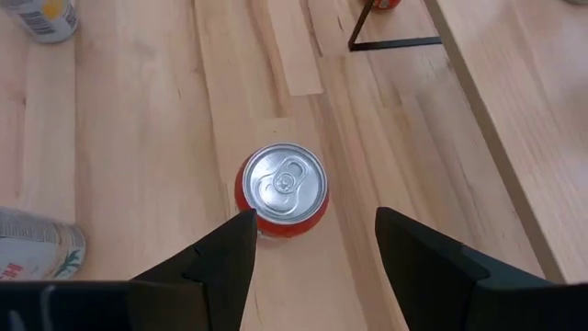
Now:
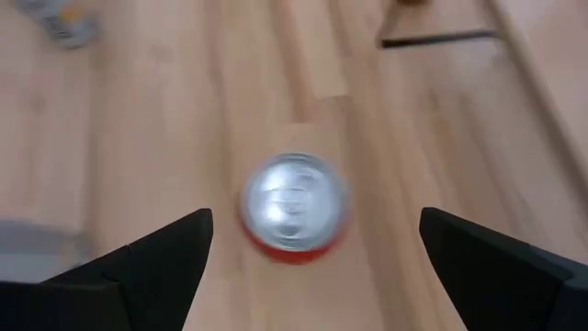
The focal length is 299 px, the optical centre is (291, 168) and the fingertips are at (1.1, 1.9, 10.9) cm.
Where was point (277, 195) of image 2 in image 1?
[270, 179]
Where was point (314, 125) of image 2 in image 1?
[293, 119]
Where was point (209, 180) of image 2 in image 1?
[197, 171]
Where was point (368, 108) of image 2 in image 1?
[341, 104]
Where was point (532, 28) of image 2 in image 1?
[469, 42]
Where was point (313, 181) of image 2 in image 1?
[301, 167]
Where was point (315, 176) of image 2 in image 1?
[302, 162]
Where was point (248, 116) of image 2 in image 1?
[232, 111]
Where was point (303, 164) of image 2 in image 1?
[291, 152]
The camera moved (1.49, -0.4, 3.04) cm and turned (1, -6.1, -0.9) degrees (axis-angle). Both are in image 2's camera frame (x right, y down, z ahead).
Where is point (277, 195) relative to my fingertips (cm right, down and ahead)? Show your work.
In image 1: (270, 179)
Lens distortion: small
Corrected for the turn = (270, 179) rotated by (-1, 6.1, 0.9) degrees = (302, 184)
Disparity in x = 302 − 277 = 25 px
Pixels from centre = 302 − 291 = 11 px
Depth = (focal length × move right − pixels from centre × move ahead) / disparity = (299 × 1.49 − 11 × 3.04) / 25 = (445.51 − 33.44) / 25 = 412.07 / 25 = 16.5 cm
Right of the camera = (x − centre x) × depth / focal length = (277 − 291) × 16.5 / 299 = -0.8 cm
Down from the camera = (y − centre y) × depth / focal length = (195 − 168) × 16.5 / 299 = 1.5 cm
Offset = (right, down, depth) − fingertips = (-0.8, 1.5, 16.5) − (1.1, 1.9, 10.9) = (-1.9, -0.4, 5.6) cm
Would closing now pinch that exact spot? no
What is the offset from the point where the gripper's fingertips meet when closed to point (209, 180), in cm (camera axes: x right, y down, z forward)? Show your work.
In image 1: (197, 171)
Lens distortion: small
Corrected for the turn = (197, 171) rotated by (-1, 6.1, 0.9) degrees = (231, 175)
Disparity in x = 231 − 209 = 22 px
Pixels from centre = 231 − 291 = -60 px
Depth = (focal length × move right − pixels from centre × move ahead) / disparity = (299 × 1.49 − (-60) × 3.04) / 22 = (445.51 − (-182.4)) / 22 = 627.91 / 22 = 28.5 cm
Right of the camera = (x − centre x) × depth / focal length = (209 − 291) × 28.5 / 299 = -7.8 cm
Down from the camera = (y − centre y) × depth / focal length = (180 − 168) × 28.5 / 299 = 1.1 cm
Offset = (right, down, depth) − fingertips = (-7.8, 1.1, 28.5) − (1.1, 1.9, 10.9) = (-8.9, -0.8, 17.6) cm
Would closing now pinch that exact spot? no
